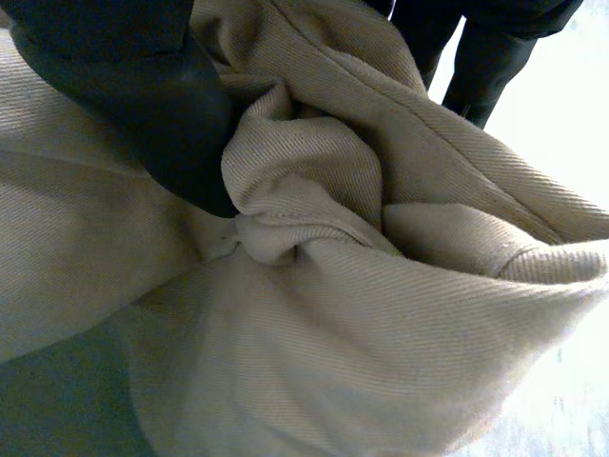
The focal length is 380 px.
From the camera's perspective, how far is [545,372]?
577 mm

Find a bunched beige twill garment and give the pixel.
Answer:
(381,287)

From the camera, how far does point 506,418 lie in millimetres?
548

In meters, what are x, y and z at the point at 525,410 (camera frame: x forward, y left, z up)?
(0.556, -0.336, -0.278)

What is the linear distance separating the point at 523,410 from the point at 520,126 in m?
0.478

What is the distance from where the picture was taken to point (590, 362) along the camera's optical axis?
599 mm

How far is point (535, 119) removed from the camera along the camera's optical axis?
2.253 feet

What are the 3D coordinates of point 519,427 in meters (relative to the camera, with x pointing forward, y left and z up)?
(0.548, -0.322, -0.298)

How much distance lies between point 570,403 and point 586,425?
0.039 m

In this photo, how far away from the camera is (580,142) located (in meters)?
0.699

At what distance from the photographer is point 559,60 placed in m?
0.735

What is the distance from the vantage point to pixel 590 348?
1.982 ft

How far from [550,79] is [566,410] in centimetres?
59.0

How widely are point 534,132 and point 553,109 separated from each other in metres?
0.074

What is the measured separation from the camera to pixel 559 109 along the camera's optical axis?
705 millimetres
